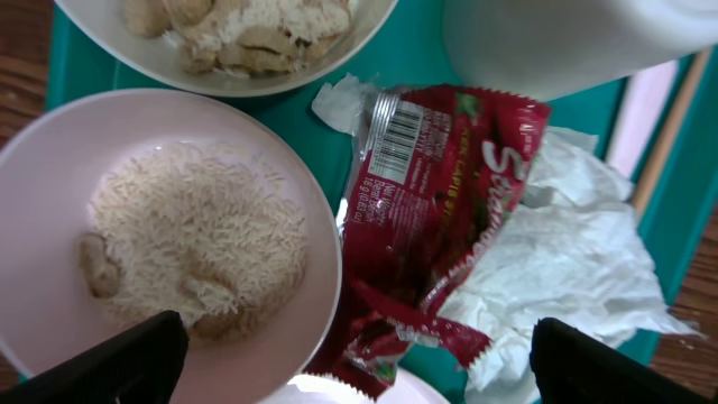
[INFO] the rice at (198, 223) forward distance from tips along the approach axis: 6.4 centimetres
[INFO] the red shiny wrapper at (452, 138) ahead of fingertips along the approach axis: 6.0 centimetres
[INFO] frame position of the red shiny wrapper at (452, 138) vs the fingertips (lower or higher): higher
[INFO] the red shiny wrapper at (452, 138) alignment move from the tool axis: 3.5 centimetres to the right; 3.5 centimetres up
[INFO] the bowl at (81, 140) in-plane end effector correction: 9.6 centimetres to the left; 3.7 centimetres up
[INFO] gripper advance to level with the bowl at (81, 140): 5.0 centimetres
